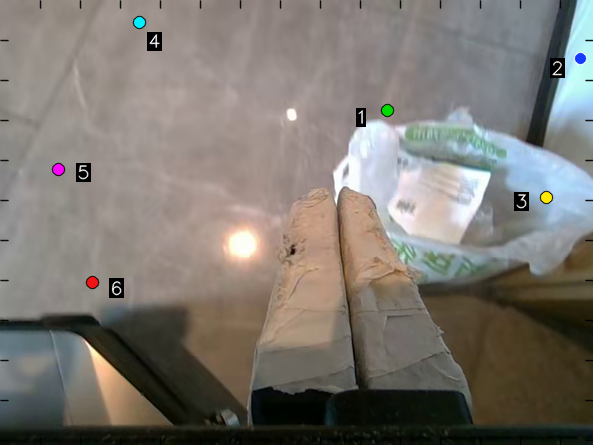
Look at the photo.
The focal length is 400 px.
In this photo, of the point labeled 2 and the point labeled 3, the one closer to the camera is the point labeled 3.
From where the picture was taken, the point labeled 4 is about 731 mm away.
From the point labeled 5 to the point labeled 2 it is 859 mm.
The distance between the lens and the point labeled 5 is 675 mm.
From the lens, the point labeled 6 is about 635 mm away.
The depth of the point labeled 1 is 691 mm.
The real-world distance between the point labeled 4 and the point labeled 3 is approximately 721 mm.
